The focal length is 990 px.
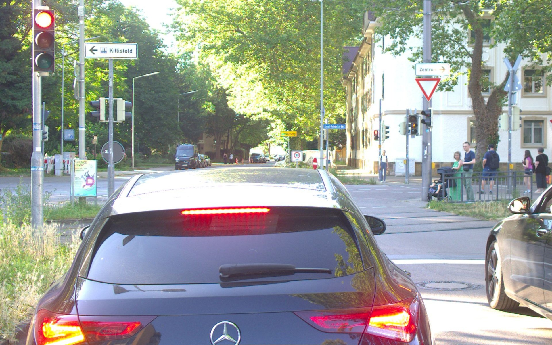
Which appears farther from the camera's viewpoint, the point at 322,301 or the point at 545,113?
the point at 545,113

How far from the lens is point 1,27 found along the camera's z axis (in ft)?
202

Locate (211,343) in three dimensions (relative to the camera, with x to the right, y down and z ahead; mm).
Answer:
(-227, 627, 3558)

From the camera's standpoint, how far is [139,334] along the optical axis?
3578 mm

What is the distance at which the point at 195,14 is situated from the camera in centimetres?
6453

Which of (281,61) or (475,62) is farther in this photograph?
(281,61)

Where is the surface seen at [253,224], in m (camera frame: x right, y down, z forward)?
(-0.09, 0.23, 4.10)

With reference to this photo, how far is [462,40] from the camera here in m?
47.3

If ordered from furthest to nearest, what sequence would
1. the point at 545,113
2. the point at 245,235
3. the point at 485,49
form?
the point at 545,113 → the point at 485,49 → the point at 245,235

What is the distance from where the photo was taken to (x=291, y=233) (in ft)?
13.5

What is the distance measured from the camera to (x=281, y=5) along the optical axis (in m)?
60.6

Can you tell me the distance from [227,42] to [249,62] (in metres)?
9.28

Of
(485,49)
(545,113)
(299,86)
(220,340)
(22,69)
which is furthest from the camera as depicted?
(299,86)

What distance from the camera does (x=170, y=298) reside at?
12.2 ft

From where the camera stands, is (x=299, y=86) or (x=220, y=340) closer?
(x=220, y=340)

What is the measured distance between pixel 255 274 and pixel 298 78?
58251mm

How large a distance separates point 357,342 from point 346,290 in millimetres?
230

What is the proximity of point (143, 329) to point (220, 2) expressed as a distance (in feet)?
211

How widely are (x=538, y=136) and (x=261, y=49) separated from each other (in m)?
18.1

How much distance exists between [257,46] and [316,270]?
2316 inches

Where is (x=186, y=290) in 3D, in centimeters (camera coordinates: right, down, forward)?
(-33, 46, 373)

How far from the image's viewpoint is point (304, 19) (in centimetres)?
6662

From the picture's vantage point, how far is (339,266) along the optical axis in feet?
12.7
